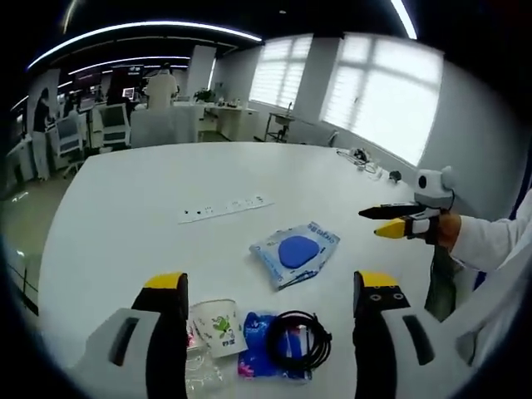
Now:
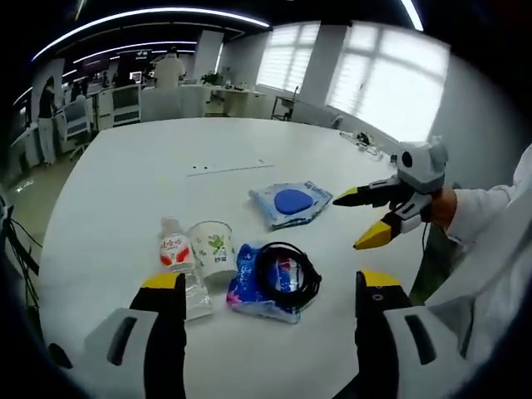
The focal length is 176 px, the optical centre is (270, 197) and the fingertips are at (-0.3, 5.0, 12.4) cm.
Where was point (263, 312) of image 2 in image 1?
[276, 381]
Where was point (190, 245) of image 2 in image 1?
[194, 325]
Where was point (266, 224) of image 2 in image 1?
[271, 283]
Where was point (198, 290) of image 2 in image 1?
[205, 364]
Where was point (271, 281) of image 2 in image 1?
[281, 350]
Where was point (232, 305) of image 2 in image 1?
[244, 378]
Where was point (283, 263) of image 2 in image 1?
[292, 330]
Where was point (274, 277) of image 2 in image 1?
[284, 345]
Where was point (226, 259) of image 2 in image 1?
[234, 341]
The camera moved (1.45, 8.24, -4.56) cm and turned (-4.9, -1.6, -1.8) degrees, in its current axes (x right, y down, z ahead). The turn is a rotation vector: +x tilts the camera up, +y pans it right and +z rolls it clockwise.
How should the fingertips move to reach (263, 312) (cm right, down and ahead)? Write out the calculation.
Match in image 1: (276, 381)
Lens distortion: too large to triangulate
Depth by eye: about 20.6 cm
Right of the camera: about -1.0 cm
Down from the camera: about 16.0 cm
Offset = (right, down, depth) - fingertips = (-1.0, 16.0, 20.6) - (-0.3, 5.0, 12.4) = (-0.7, 11.0, 8.2) cm
Would the fingertips close on that exact spot? no
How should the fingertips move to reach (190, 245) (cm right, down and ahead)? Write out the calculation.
Match in image 1: (194, 325)
Lens distortion: too large to triangulate
Depth by eye: about 23.2 cm
Right of the camera: about -11.7 cm
Down from the camera: about 7.0 cm
Offset = (right, down, depth) - fingertips = (-11.7, 7.0, 23.2) - (-0.3, 5.0, 12.4) = (-11.4, 2.0, 10.8) cm
Would the fingertips close on that exact spot? no
